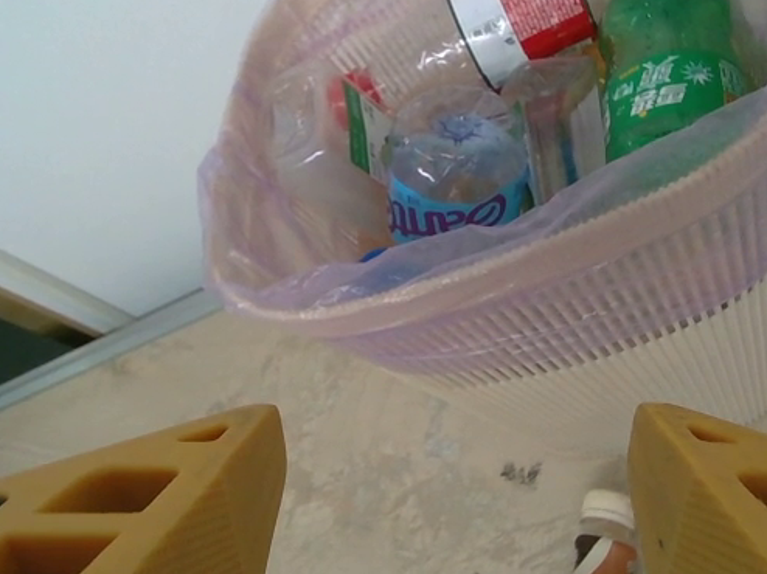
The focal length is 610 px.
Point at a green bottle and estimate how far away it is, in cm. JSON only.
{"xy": [676, 72], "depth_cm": 24.6}
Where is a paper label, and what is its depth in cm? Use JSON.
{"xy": [520, 13], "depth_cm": 31.5}
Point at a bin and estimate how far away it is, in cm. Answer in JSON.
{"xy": [575, 315], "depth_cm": 20.7}
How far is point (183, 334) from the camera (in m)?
0.703
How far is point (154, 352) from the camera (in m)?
0.711
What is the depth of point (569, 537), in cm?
40.5
